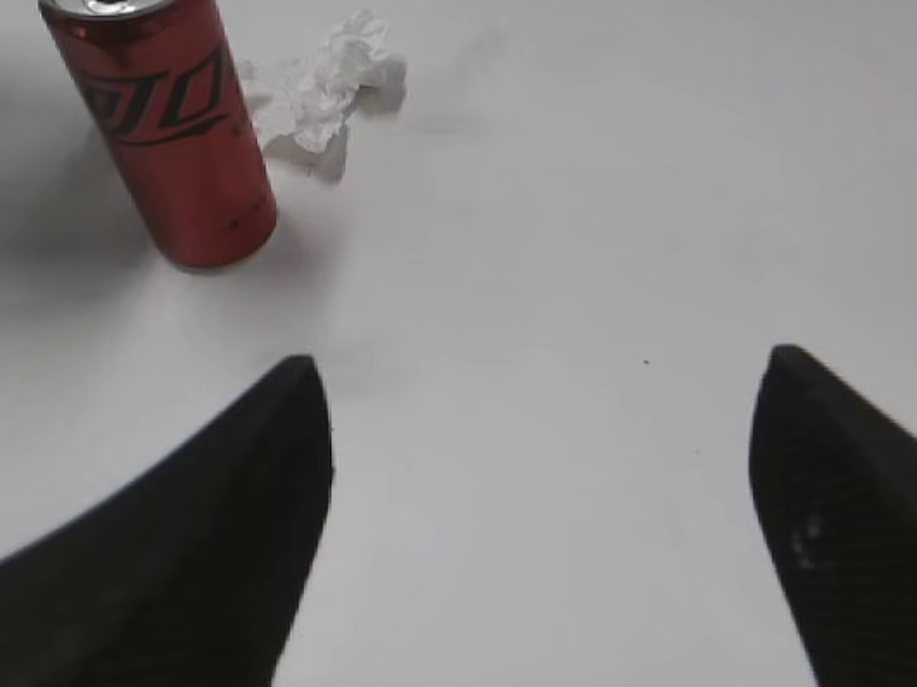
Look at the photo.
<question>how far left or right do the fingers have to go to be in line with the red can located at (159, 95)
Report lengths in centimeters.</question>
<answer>I'd say 13.4 cm to the left.</answer>
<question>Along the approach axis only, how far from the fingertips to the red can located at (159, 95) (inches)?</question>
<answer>Roughly 8.0 in.</answer>
